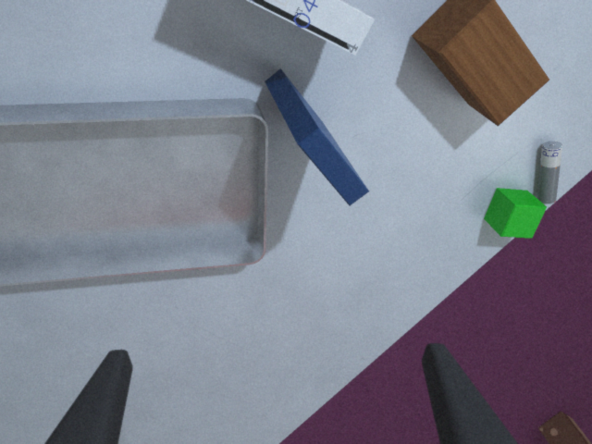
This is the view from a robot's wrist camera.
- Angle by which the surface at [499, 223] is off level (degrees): 90 degrees
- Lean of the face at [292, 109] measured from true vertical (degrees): 0 degrees
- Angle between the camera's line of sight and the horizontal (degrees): 56 degrees
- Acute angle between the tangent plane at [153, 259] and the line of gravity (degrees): 0 degrees
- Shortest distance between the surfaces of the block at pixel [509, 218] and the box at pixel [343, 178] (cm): 16.1 centimeters
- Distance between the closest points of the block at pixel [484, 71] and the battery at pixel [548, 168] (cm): 7.3 centimeters
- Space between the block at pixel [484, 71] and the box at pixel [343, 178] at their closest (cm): 8.0 centimeters
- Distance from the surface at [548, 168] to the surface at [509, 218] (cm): 5.0 centimeters
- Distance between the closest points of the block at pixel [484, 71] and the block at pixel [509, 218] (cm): 8.2 centimeters
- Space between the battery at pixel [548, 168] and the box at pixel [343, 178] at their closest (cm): 17.7 centimeters
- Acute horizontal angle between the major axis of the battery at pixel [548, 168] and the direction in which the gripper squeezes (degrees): 80 degrees
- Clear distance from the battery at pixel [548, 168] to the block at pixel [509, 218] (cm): 0.7 centimeters
